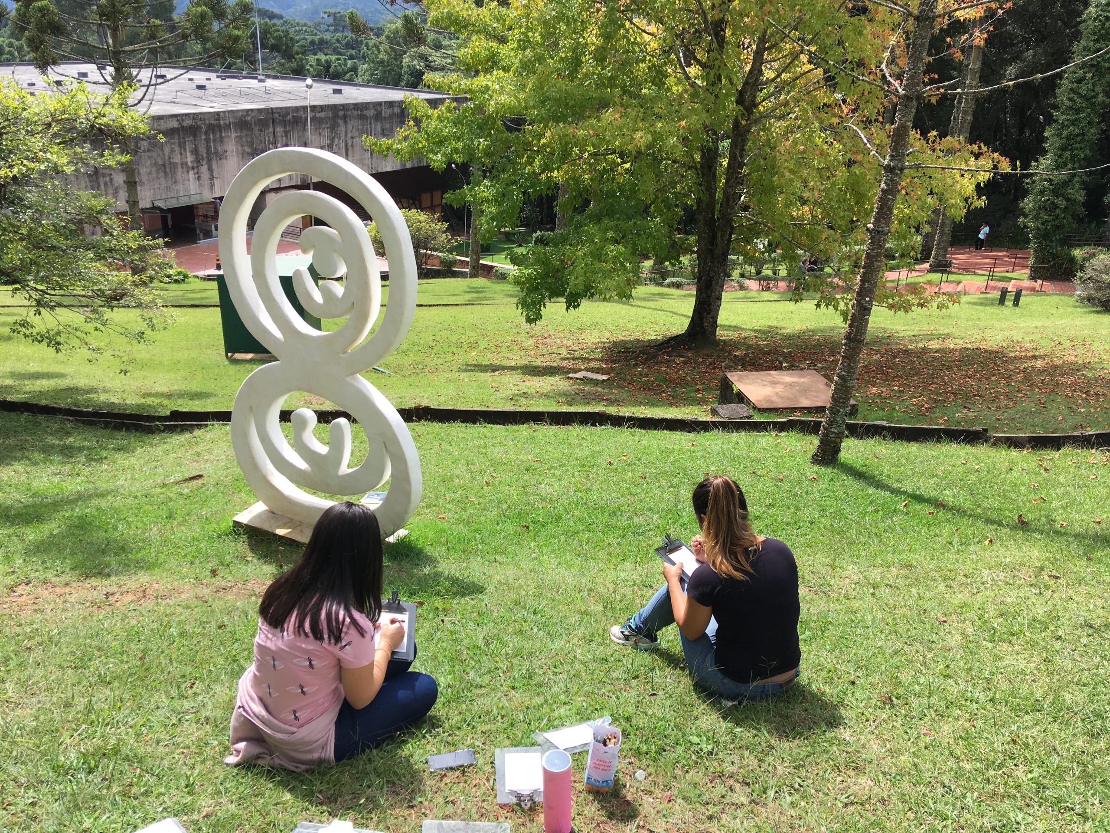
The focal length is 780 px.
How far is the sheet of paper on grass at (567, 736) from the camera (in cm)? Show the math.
Endpoints: (546, 738), (591, 728)
Actual span ≈ 22.9 cm
Apparent span = √((591 − 546)² + (738 − 728)²) = 46 px
Depth = focal length × actual span / apparent span = 780 × 22.9 / 46 = 388.3 cm
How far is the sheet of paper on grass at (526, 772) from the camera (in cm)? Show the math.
Endpoints: (523, 752), (523, 793)
Actual span ≈ 18.8 cm
Apparent span = 793 − 752 = 41 px
Depth = focal length × actual span / apparent span = 780 × 18.8 / 41 = 357.7 cm
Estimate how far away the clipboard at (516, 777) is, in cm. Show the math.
Endpoints: (524, 746), (524, 807)
Actual span ≈ 27.3 cm
Apparent span = 807 − 746 = 61 px
Depth = focal length × actual span / apparent span = 780 × 27.3 / 61 = 349.1 cm
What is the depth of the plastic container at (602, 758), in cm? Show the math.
Endpoints: (608, 725), (596, 791)
Actual span ≈ 29.9 cm
Apparent span = √((608 − 596)² + (791 − 725)²) = 67 px
Depth = focal length × actual span / apparent span = 780 × 29.9 / 67 = 348.1 cm
